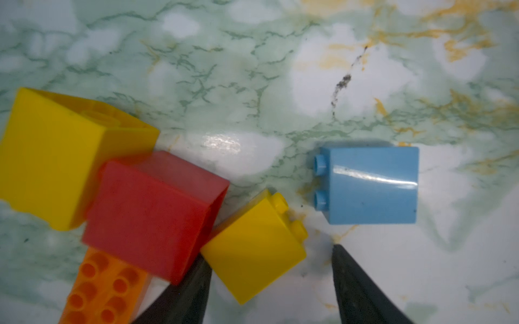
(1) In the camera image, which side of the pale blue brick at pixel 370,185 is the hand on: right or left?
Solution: left
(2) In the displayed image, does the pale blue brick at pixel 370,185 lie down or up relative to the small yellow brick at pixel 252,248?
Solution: up
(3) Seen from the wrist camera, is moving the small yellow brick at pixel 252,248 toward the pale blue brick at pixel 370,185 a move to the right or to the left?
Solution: right
